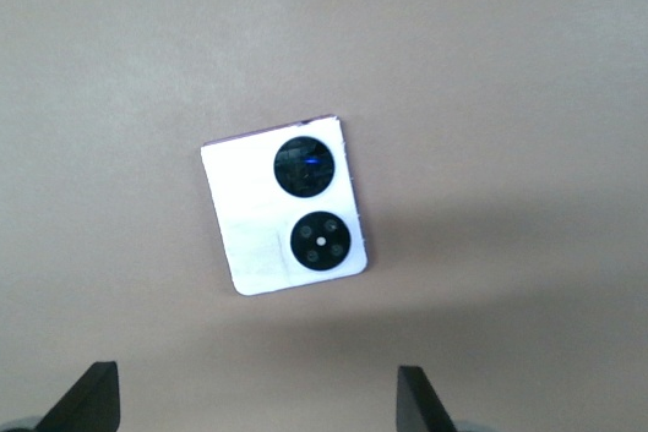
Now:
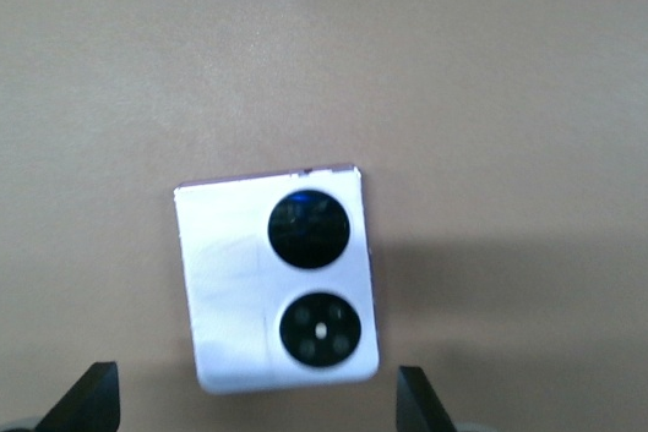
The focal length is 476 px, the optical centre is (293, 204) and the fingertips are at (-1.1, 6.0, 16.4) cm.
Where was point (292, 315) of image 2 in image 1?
[298, 231]
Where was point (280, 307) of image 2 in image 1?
[289, 226]
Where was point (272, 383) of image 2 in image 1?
[289, 284]
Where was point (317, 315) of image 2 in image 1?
[317, 229]
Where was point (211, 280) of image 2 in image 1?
[236, 213]
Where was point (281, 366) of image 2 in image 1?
[294, 271]
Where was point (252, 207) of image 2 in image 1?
[260, 153]
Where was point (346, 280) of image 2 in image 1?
[335, 202]
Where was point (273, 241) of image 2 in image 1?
[279, 179]
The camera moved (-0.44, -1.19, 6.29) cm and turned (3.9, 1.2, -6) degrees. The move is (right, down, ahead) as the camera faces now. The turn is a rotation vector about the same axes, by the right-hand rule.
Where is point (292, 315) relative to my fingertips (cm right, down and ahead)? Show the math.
Same point in image 1: (298, 231)
Lens distortion: small
Without the rotation = (298, 231) rotated by (-3.9, -1.2, 6) degrees = (283, 263)
Disparity in y = 263 - 315 = -52 px
Pixels from centre = 263 - 204 = 59 px
Depth = (focal length * move down - pixels from centre * move ahead) / disparity = (476 * (-1.19) - 59 * 6.29) / (-52) = (-566.44 - 371.11) / (-52) = -937.55 / (-52) = 18.0 cm
Right of the camera = (x - centre x) * depth / focal length = (292 - 293) * 18.0 / 476 = 0.0 cm
Down from the camera = (y - centre y) * depth / focal length = (315 - 204) * 18.0 / 476 = 4.2 cm
From the fingertips = (right, down, depth) - fingertips = (0.0, 4.2, 18.0) - (-1.1, 6.0, 16.4) = (1.1, -1.8, 1.6) cm
Is that point where the fingertips would close? no
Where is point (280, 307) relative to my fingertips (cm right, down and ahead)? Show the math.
Same point in image 1: (289, 226)
Lens distortion: small
Without the rotation = (289, 226) rotated by (-3.9, -1.2, 6) degrees = (275, 258)
Disparity in y = 258 - 307 = -49 px
Pixels from centre = 258 - 204 = 54 px
Depth = (focal length * move down - pixels from centre * move ahead) / disparity = (476 * (-1.19) - 54 * 6.29) / (-49) = (-566.44 - 339.66) / (-49) = -906.1 / (-49) = 18.5 cm
Right of the camera = (x - centre x) * depth / focal length = (280 - 293) * 18.5 / 476 = -0.5 cm
Down from the camera = (y - centre y) * depth / focal length = (307 - 204) * 18.5 / 476 = 4.0 cm
From the fingertips = (right, down, depth) - fingertips = (-0.5, 4.0, 18.5) - (-1.1, 6.0, 16.4) = (0.6, -2.0, 2.1) cm
Is that point where the fingertips would close? no
